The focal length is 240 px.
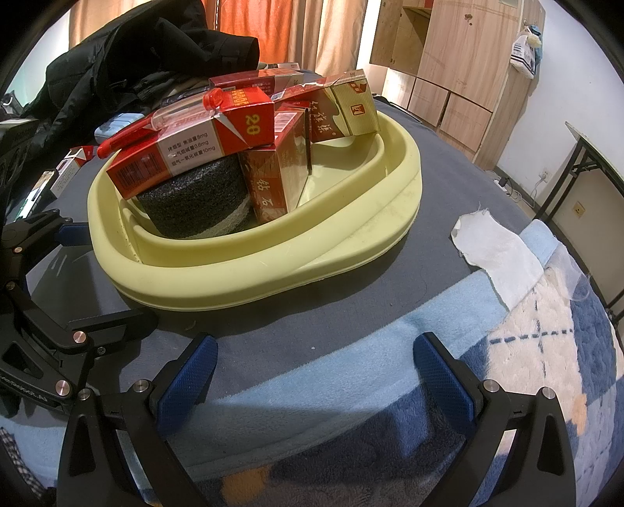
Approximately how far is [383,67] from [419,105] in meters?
0.475

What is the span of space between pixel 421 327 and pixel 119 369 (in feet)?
0.577

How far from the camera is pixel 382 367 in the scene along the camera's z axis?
11.1cm

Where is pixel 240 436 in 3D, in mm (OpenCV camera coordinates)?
(-30, 76, 86)

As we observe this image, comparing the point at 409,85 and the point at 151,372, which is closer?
the point at 151,372

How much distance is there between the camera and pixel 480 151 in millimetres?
1161

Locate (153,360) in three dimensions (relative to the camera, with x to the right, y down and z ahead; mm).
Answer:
(-85, 51, 106)

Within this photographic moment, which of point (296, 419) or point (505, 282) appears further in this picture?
point (505, 282)

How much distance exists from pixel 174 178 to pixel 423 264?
0.554ft

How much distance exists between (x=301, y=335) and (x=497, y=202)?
283 mm

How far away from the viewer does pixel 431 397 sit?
0.099 meters

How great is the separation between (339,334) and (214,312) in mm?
71

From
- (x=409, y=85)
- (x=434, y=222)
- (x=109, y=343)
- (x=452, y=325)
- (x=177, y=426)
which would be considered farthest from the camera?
(x=409, y=85)

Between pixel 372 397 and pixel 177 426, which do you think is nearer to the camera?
pixel 177 426

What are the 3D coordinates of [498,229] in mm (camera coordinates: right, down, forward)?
(193, -39, 186)

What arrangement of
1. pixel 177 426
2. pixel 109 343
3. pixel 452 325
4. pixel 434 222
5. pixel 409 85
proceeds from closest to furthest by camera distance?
1. pixel 177 426
2. pixel 109 343
3. pixel 452 325
4. pixel 434 222
5. pixel 409 85

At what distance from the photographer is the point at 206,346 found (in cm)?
9.9

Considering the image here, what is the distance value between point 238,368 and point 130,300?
8.7 centimetres

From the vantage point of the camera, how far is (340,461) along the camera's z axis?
0.273 feet

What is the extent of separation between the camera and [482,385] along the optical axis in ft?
0.235

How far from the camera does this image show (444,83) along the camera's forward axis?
1.070 m

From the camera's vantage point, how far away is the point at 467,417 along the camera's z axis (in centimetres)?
6.4

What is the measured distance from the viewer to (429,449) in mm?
85
